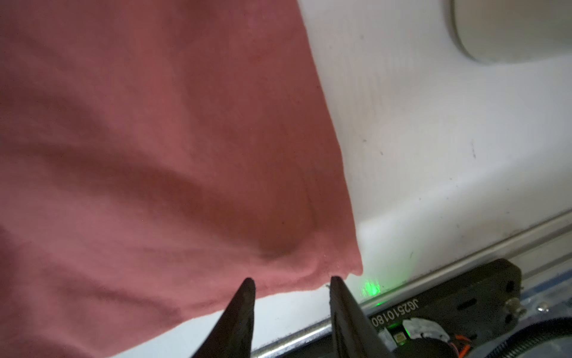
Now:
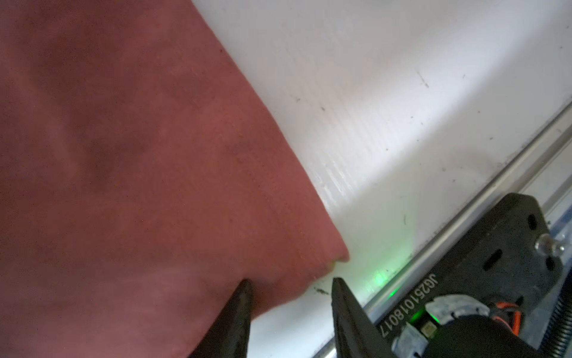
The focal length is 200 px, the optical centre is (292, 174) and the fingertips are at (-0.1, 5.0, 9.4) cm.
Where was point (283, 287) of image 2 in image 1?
[305, 279]
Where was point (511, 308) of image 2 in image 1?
[465, 341]
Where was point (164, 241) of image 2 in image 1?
[232, 227]
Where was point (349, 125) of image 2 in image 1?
[397, 172]
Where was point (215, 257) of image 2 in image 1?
[264, 247]
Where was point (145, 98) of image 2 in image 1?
[247, 112]
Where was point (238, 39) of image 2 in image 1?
[334, 79]
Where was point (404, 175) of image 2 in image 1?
[425, 222]
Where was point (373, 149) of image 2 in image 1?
[409, 196]
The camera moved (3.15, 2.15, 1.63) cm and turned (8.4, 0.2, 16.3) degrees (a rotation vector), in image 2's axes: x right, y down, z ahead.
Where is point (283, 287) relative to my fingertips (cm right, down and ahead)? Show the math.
Match in image 1: (305, 279)
Lens distortion: small
Without the rotation = (305, 279) rotated by (-8.4, -0.2, -16.3) degrees = (342, 310)
Shift in x = 342 - 283 = 59 px
Pixels from centre = 342 - 292 = 50 px
Depth = (focal length × move right - pixels from centre × move ahead) / shift = (200 × 3.15 - 50 × 1.63) / 59 = (630 - 81.5) / 59 = 548.5 / 59 = 9.3 cm
Right of the camera ≈ -0.4 cm
Down from the camera ≈ 4.9 cm
Offset = (right, down, depth) - fingertips = (-0.4, 4.9, 9.3) - (-0.1, 5.0, 9.4) = (-0.3, -0.1, -0.1) cm
If I closed now, would that point be between the fingertips? yes
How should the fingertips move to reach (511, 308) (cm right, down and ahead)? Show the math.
Match in image 1: (465, 341)
Lens distortion: small, but non-square pixels can throw off triangulation
Depth by eye ≈ 12.1 cm
Right of the camera ≈ 13.3 cm
Down from the camera ≈ 7.6 cm
Offset = (right, down, depth) - fingertips = (13.3, 7.6, 12.1) - (-0.1, 5.0, 9.4) = (13.4, 2.6, 2.7) cm
If I closed now, would that point be between the fingertips? no
